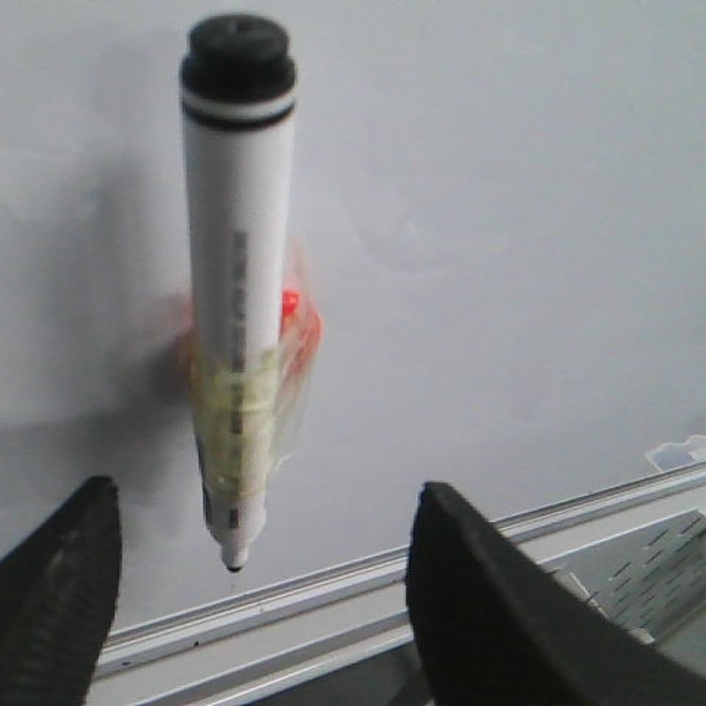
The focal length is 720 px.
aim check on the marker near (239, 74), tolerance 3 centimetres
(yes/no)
no

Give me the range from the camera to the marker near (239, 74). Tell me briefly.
Around 9.3 centimetres.

